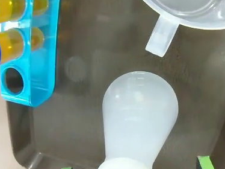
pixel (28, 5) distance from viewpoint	18.2cm
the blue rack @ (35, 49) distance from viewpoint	20.8cm
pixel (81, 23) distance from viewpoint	23.5cm
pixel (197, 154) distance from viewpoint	25.7cm
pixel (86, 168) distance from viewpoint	29.8cm
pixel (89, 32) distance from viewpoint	23.6cm
